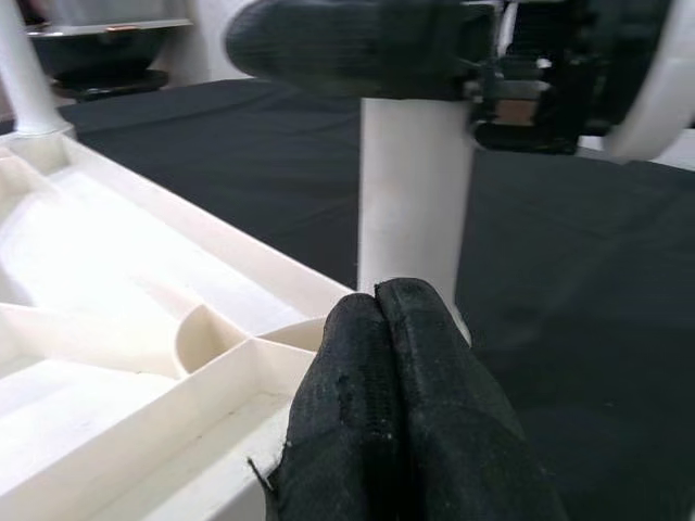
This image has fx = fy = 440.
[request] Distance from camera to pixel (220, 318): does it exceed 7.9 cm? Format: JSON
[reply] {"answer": true}
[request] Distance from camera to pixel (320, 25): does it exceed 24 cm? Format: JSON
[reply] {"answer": false}
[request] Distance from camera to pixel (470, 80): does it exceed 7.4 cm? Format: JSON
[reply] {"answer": true}
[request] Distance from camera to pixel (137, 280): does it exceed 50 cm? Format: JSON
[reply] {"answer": false}
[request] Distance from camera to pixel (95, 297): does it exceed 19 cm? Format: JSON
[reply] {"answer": true}
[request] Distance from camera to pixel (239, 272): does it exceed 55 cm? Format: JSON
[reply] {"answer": false}
